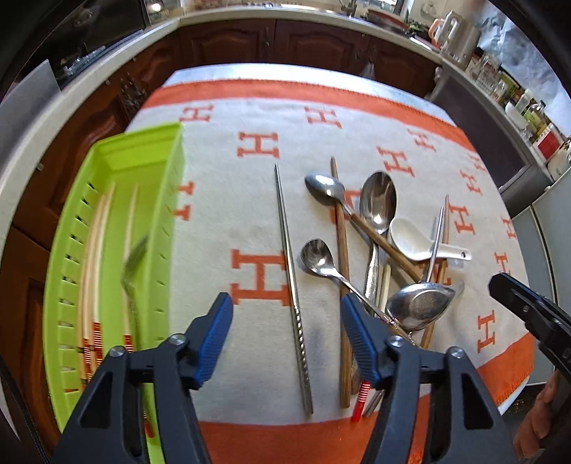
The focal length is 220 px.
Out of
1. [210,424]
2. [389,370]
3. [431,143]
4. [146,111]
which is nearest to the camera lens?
[389,370]

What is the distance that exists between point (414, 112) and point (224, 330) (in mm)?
478

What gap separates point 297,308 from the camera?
16.0 cm

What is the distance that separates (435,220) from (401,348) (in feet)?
0.696

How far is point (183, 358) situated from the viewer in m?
0.069

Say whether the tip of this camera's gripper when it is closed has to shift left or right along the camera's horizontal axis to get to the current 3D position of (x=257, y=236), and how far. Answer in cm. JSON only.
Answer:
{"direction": "left", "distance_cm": 2.2}

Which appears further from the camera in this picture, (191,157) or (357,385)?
(191,157)

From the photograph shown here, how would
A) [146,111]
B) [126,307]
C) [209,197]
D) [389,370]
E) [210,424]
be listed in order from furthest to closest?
[146,111]
[209,197]
[126,307]
[210,424]
[389,370]

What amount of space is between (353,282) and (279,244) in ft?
0.231

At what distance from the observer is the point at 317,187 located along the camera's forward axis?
0.668ft

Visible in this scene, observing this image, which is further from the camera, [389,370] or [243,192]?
[243,192]

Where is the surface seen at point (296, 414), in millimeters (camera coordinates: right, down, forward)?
(9, 130, 128)

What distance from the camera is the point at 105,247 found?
0.161 metres

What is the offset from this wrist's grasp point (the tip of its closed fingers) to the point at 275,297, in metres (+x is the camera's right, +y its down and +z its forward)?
(-0.007, 0.008, 0.035)

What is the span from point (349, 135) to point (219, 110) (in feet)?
0.596

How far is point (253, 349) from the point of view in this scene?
147 millimetres

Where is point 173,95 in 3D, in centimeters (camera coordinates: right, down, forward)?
(-18.4, -24.4, 27.1)

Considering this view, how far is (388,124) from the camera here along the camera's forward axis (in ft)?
0.939

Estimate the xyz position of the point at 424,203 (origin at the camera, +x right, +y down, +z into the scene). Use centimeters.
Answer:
(16.9, -4.6, 22.3)

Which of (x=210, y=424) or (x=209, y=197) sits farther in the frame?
(x=209, y=197)

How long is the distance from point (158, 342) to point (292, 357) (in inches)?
3.80

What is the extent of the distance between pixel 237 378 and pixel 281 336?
47 millimetres

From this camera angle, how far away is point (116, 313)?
140mm

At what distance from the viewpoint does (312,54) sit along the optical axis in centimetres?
61.3

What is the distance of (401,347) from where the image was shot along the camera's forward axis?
69mm

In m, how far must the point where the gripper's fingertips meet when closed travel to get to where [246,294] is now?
0.044

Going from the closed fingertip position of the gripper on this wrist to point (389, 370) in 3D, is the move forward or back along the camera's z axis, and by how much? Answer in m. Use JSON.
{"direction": "back", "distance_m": 0.068}
